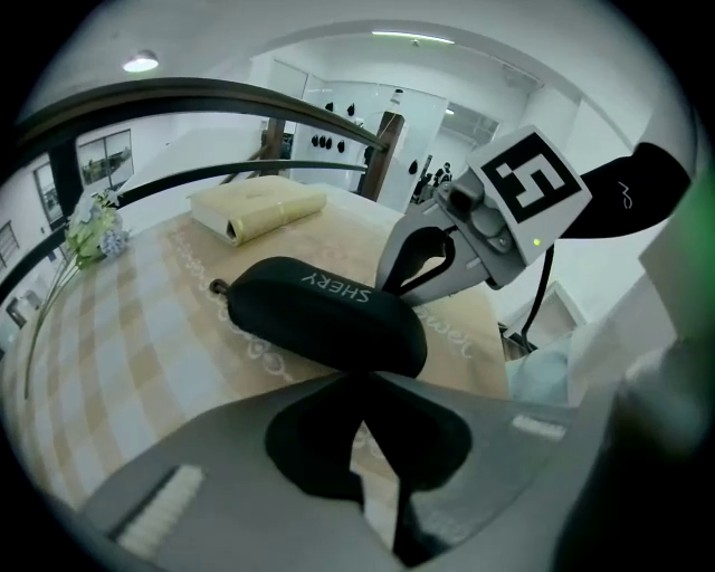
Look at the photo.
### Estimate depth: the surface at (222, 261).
The camera is 170 millimetres from the surface at (222, 261).

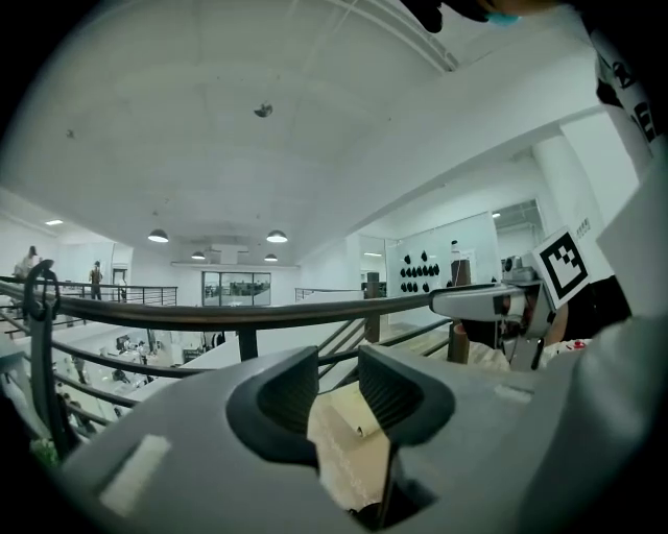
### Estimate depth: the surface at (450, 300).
The camera is 150 millimetres from the surface at (450, 300).

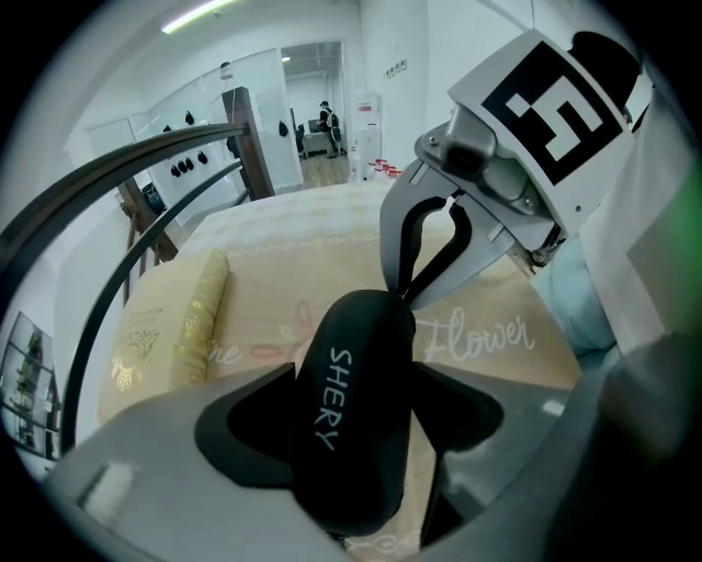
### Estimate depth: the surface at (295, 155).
The camera is 2330 millimetres from the surface at (295, 155).

